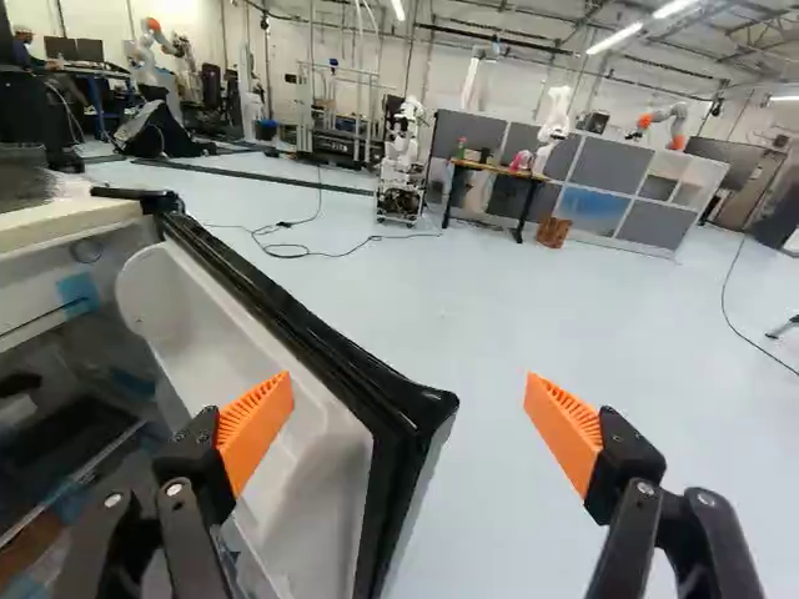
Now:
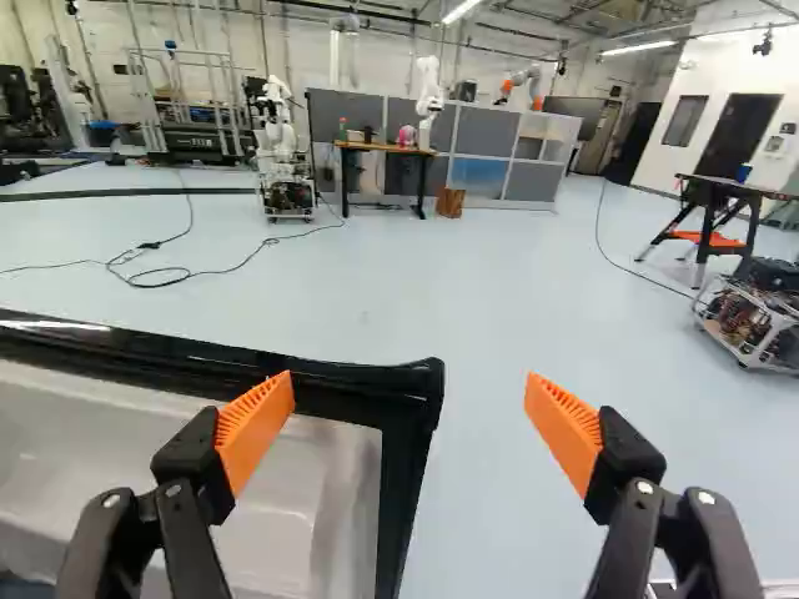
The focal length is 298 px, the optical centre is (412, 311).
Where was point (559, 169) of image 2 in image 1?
[691, 215]
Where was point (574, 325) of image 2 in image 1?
[668, 386]
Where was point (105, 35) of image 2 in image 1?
[284, 48]
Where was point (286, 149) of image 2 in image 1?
[407, 160]
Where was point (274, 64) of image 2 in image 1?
[413, 84]
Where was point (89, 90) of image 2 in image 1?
[263, 92]
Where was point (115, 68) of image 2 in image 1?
[286, 76]
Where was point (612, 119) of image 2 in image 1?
[771, 171]
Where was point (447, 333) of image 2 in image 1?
[518, 357]
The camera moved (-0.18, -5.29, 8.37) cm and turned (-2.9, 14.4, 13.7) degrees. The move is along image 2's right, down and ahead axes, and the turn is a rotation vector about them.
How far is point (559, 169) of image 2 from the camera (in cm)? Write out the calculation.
Match in image 1: (691, 215)
Lens distortion: small
Corrected for the turn = (691, 215) rotated by (2.9, -14.4, -13.7) degrees = (554, 169)
Parallax in x = 554 - 559 = -5 px, too small to triangulate
Depth ~ 424.2 cm
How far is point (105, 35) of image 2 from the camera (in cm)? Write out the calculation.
Match in image 1: (284, 48)
Lens distortion: too large to triangulate
Depth ~ 515.8 cm
